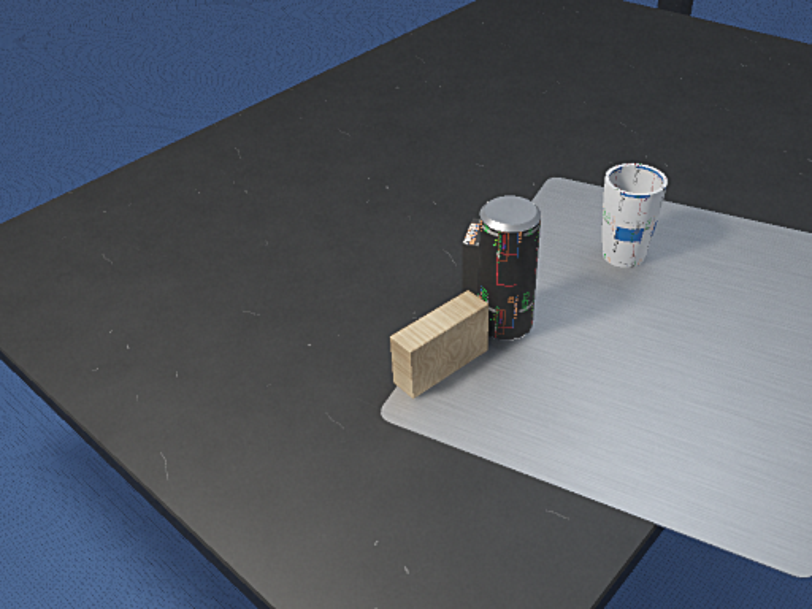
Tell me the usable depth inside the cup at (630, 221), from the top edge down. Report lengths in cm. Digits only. 9.2
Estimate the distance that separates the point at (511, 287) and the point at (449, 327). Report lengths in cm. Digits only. 7.0
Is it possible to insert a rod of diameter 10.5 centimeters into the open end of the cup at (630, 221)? No
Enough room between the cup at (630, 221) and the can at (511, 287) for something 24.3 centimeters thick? No
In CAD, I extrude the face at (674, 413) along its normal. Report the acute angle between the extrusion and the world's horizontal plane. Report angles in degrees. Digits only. 90
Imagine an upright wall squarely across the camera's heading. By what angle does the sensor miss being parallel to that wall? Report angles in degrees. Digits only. 40
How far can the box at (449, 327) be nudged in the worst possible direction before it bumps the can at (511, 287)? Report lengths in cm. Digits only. 1.2
